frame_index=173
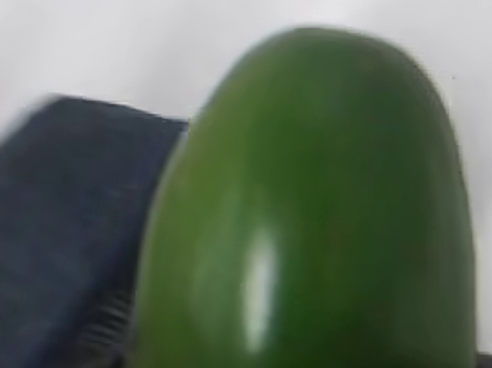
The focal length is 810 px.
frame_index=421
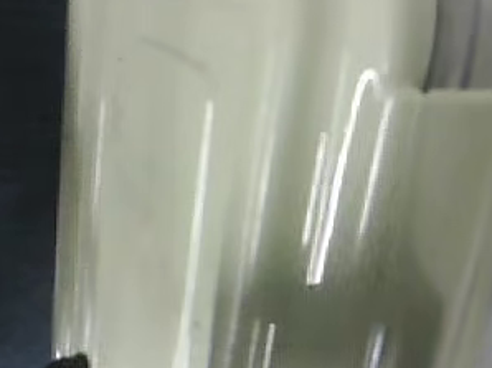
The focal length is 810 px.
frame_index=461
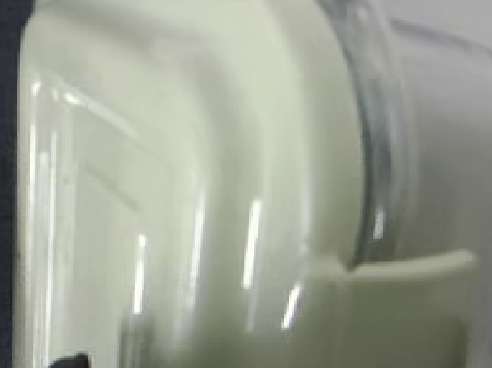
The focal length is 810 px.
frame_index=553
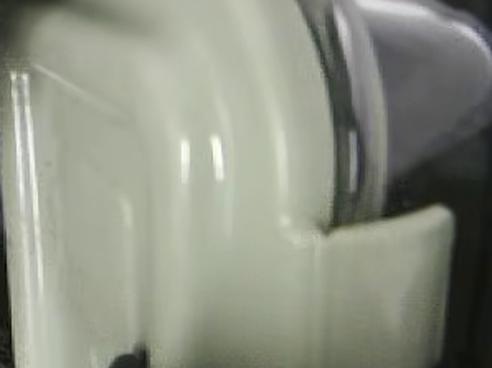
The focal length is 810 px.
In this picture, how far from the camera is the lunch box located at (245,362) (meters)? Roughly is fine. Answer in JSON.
{"estimate_m": 0.10}
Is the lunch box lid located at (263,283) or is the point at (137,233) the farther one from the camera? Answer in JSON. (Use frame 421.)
{"estimate": "point at (137,233)"}
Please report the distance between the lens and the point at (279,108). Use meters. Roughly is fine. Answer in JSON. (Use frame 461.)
{"estimate_m": 0.09}
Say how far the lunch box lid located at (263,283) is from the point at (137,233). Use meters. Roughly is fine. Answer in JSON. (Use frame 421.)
{"estimate_m": 0.04}
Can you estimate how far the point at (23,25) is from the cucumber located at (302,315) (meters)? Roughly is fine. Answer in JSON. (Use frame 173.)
{"estimate_m": 0.43}
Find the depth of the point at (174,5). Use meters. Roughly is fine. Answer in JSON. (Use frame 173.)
{"estimate_m": 0.44}
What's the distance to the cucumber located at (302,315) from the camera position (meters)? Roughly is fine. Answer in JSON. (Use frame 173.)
{"estimate_m": 0.08}
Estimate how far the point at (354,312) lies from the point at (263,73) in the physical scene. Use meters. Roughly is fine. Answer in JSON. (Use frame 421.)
{"estimate_m": 0.04}
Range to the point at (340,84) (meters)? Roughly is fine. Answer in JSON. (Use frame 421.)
{"estimate_m": 0.11}
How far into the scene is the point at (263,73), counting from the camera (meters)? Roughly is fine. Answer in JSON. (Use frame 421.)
{"estimate_m": 0.12}
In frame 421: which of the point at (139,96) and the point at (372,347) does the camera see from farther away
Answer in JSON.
{"estimate": "point at (139,96)"}
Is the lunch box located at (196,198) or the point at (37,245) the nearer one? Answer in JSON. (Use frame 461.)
{"estimate": "lunch box located at (196,198)"}
